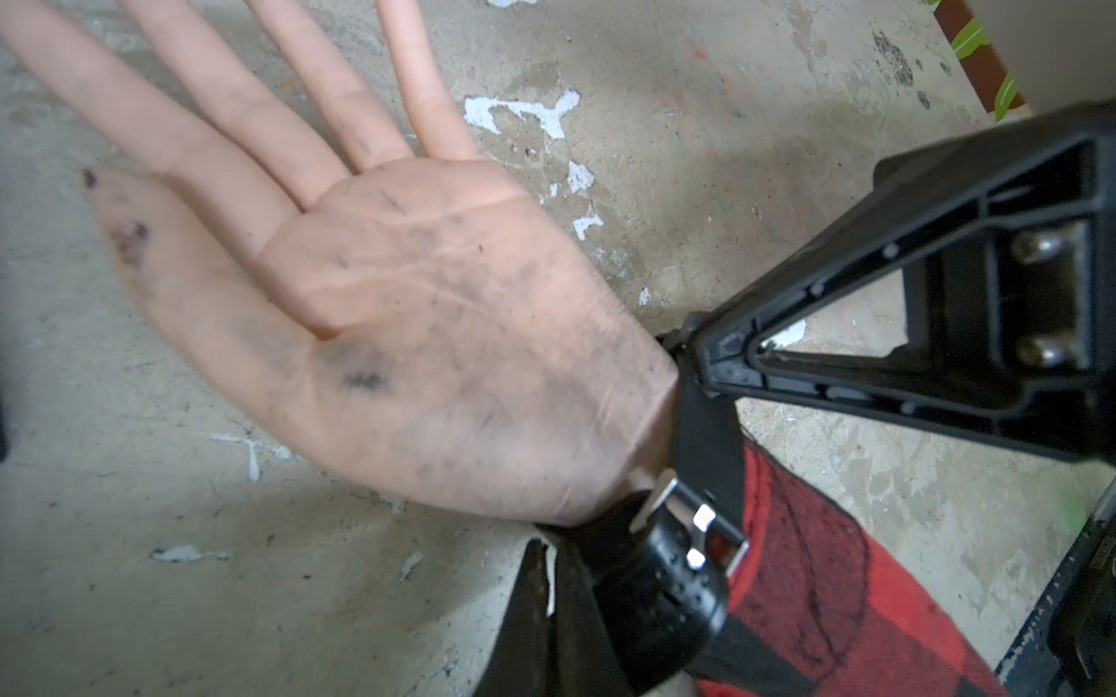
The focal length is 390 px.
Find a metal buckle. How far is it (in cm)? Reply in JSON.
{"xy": [672, 495], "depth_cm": 9.0}
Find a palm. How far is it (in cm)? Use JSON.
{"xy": [447, 361], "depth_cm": 8.5}
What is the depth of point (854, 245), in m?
0.089
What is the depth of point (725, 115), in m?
0.235
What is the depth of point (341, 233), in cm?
9.2
